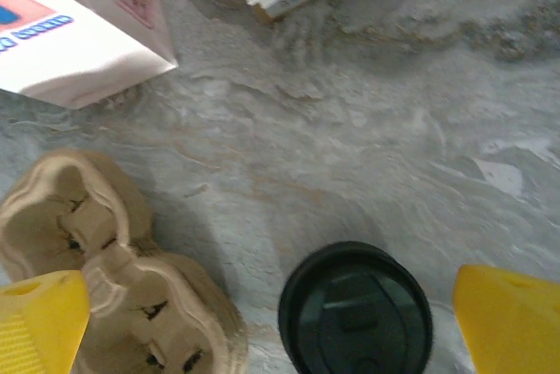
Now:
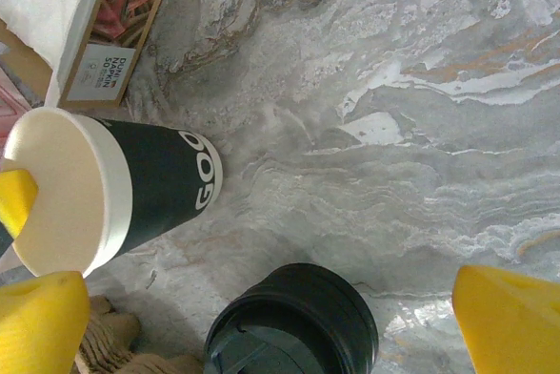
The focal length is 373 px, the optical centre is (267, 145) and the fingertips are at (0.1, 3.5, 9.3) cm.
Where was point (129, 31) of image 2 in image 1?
out of view
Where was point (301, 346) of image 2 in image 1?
[414, 307]
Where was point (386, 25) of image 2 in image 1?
[556, 110]
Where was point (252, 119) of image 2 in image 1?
[399, 112]
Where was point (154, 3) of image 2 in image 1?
out of view
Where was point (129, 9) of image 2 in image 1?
out of view
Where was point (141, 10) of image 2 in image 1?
out of view
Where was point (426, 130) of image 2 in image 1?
[542, 198]
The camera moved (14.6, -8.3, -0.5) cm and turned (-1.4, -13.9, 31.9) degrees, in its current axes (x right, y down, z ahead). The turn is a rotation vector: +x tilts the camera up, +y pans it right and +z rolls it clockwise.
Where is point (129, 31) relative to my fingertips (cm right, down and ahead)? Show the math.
Same point in image 1: out of view, so can't triangulate
Depth ≈ 28.3 cm
Right of the camera = (x - centre x) * depth / focal length = (129 - 267) * 28.3 / 373 = -10.5 cm
Down from the camera = (y - centre y) * depth / focal length = (31 - 145) * 28.3 / 373 = -8.6 cm
From the fingertips = (right, down, depth) - fingertips = (-10.5, -8.6, 28.3) - (0.1, 3.5, 9.3) = (-10.6, -12.1, 19.0) cm
If I closed now, would that point be between the fingertips? no
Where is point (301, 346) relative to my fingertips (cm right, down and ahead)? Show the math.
Same point in image 1: (414, 307)
Lens distortion: small
Without the rotation = (414, 307) rotated by (1.4, 13.9, -31.9) degrees = (602, 178)
Shift in x = 602 - 301 = 301 px
Pixels from centre = 602 - 267 = 335 px
Depth = (focal length * move right - pixels from centre * move ahead) / shift = (373 * 14.6 - 335 * (-0.5)) / 301 = (5445.8 - (-167.5)) / 301 = 5613.3 / 301 = 18.6 cm
Right of the camera = (x - centre x) * depth / focal length = (301 - 267) * 18.6 / 373 = 1.7 cm
Down from the camera = (y - centre y) * depth / focal length = (346 - 145) * 18.6 / 373 = 10.0 cm
From the fingertips = (right, down, depth) - fingertips = (1.7, 10.0, 18.6) - (0.1, 3.5, 9.3) = (1.6, 6.5, 9.3) cm
If I closed now, would that point be between the fingertips? no
